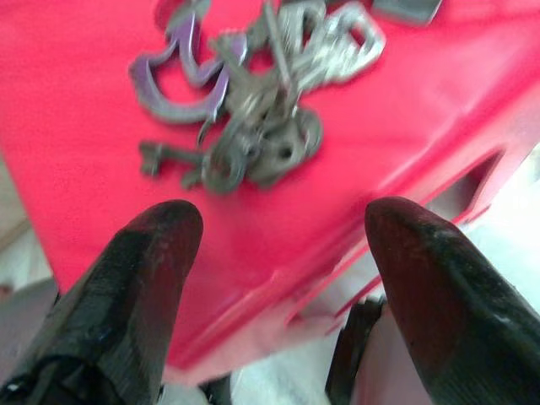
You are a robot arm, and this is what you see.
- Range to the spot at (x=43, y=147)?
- 15.2 cm
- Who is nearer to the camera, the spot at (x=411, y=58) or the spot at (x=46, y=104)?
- the spot at (x=411, y=58)
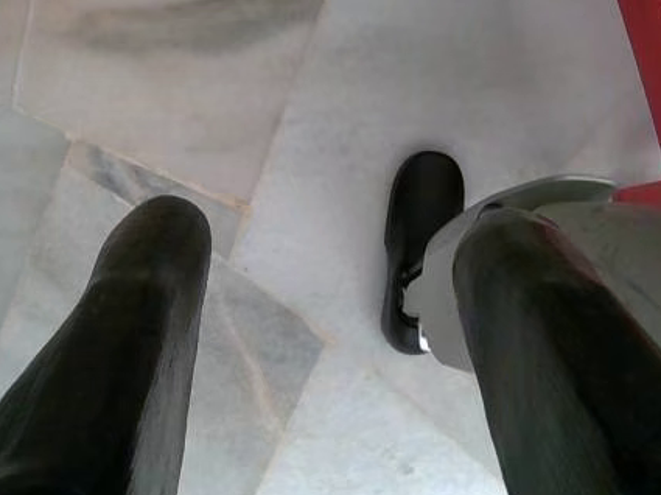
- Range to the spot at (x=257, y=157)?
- 63.2 cm
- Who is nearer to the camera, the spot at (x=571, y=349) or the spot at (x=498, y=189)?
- the spot at (x=571, y=349)
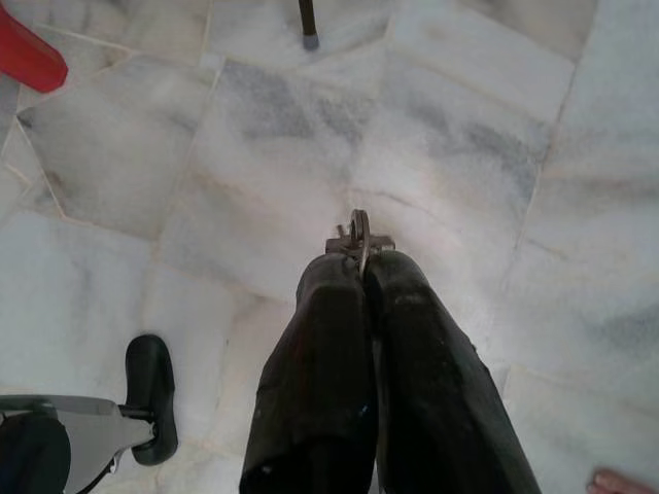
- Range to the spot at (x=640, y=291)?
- 65.0 cm
